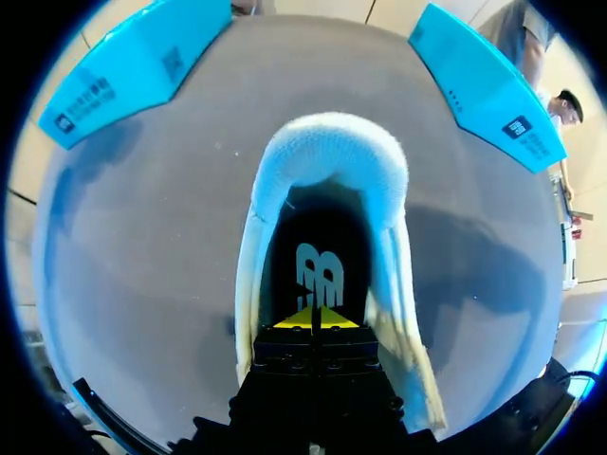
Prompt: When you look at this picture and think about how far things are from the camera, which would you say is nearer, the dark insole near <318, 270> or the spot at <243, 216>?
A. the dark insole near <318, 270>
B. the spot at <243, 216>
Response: A

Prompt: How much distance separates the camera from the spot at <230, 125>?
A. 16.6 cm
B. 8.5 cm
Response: A

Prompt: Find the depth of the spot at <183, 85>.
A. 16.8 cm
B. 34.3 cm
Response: A

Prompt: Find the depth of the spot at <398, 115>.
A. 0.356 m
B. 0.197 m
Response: B

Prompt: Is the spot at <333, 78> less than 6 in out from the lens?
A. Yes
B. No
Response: B

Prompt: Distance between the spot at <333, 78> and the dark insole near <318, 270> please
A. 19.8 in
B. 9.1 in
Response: B

